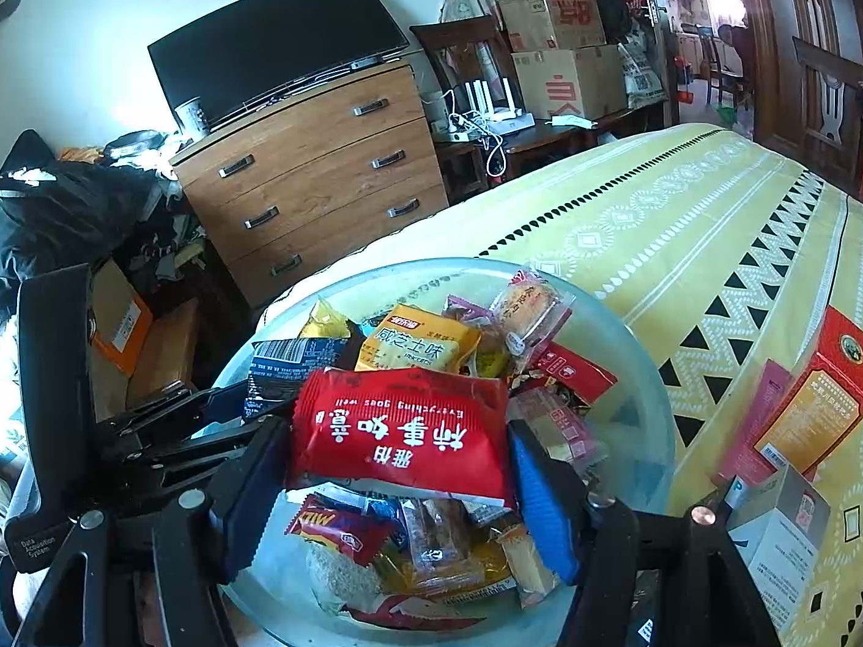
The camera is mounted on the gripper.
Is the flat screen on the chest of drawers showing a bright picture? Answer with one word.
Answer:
No
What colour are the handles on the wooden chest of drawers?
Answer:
Black
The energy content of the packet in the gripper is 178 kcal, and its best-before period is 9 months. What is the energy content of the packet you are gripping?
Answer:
178 kcal
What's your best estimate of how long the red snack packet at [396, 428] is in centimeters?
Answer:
About 6.5 centimetres
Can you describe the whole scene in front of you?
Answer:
My gripper is holding a wrapped packet above a clear bowl full of assorted wrapped snacks, which sits by a bed or table covered with a patterned yellow-green cloth. Behind it are a wooden chest of drawers with a dark flat screen on top, a white router with antennas, and stacked cardboard boxes. A few small boxes lie on the cloth to the right.
